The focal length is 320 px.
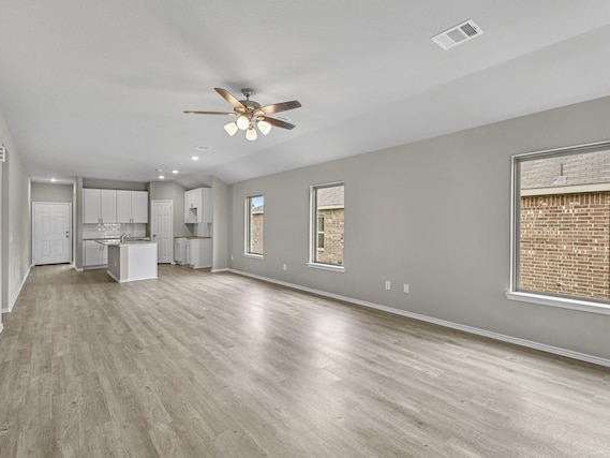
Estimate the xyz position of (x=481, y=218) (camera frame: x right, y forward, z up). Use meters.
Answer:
(2.09, 3.78, 0.13)

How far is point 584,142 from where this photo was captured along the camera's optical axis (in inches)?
121

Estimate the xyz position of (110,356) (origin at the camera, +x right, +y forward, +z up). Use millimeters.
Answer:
(-1883, 3174, -1240)

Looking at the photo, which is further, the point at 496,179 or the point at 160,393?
the point at 496,179

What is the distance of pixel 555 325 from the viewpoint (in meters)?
3.23

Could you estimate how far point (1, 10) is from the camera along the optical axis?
6.94 ft

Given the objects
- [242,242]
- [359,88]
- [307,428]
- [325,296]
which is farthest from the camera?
[242,242]

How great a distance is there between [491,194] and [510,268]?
86 centimetres

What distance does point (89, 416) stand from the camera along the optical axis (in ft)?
7.18

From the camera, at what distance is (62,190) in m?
10.4

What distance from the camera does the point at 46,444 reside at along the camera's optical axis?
191 centimetres

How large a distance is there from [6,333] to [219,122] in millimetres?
3602

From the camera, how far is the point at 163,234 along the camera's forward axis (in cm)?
1048

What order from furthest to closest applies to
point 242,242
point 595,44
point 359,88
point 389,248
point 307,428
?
point 242,242 → point 389,248 → point 359,88 → point 595,44 → point 307,428

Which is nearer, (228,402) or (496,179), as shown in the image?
(228,402)

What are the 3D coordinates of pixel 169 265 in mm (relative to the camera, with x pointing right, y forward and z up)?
(-4193, 10129, -1133)

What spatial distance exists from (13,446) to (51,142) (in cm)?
518

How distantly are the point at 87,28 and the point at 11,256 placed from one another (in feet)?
14.5

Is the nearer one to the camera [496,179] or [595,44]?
[595,44]

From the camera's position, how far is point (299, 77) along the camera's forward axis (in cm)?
311

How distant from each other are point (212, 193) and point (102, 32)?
6412 mm

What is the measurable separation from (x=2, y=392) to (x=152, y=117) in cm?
325

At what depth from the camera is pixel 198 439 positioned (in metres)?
1.96
